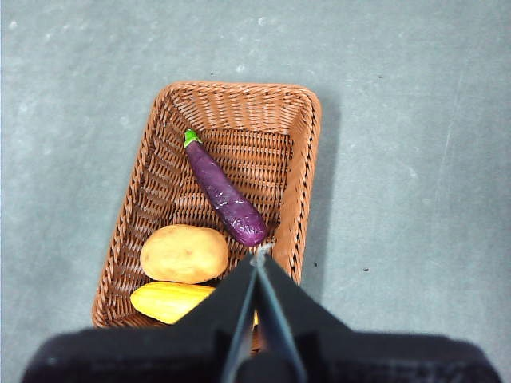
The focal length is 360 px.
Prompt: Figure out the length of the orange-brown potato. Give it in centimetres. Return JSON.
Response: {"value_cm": 8.6}

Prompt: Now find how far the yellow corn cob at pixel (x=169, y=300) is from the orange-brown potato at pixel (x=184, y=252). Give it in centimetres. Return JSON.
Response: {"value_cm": 5.0}

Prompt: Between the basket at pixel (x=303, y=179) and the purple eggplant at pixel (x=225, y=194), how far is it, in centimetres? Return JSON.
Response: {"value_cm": 8.3}

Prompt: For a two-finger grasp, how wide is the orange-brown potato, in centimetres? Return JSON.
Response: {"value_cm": 5.6}

